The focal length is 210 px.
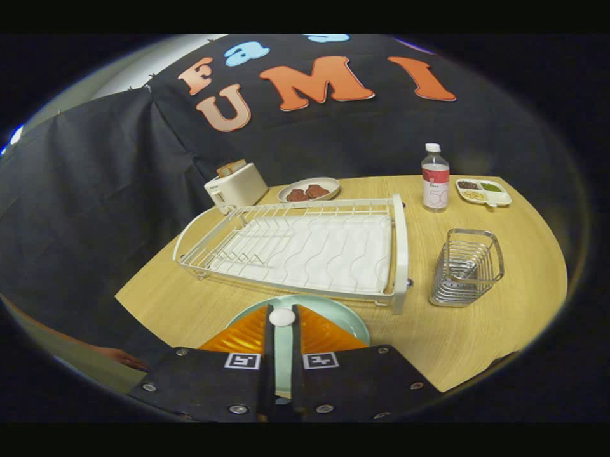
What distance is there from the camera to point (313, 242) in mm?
429

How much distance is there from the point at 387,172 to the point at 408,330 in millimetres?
624

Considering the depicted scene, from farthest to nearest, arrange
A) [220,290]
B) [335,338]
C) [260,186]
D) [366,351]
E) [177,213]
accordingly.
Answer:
[177,213], [260,186], [220,290], [335,338], [366,351]

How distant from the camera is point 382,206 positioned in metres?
0.487

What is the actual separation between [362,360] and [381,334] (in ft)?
0.725

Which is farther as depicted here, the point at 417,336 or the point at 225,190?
the point at 225,190

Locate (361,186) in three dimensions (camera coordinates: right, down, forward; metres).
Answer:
(0.175, -0.145, 0.608)

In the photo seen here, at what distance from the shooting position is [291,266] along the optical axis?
15.29 inches

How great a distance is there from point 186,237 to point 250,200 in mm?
285

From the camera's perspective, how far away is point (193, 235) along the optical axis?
0.665m

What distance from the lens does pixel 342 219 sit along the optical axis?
0.466 metres

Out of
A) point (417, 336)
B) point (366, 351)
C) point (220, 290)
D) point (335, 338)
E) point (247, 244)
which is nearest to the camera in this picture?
point (366, 351)

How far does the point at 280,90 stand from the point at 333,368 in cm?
86.2

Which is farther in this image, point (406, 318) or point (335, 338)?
point (406, 318)

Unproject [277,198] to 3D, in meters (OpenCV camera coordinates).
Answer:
(-0.092, -0.118, 0.697)

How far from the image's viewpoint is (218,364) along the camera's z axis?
0.193ft

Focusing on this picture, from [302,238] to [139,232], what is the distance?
0.869 meters

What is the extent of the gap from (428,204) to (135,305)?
80.8 cm

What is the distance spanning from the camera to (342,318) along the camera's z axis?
25.4 centimetres

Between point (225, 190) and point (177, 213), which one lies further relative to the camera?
point (177, 213)

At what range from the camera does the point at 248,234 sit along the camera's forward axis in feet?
1.736

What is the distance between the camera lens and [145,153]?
2.525ft

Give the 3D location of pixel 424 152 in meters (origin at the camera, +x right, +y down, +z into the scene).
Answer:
(0.420, -0.300, 0.591)
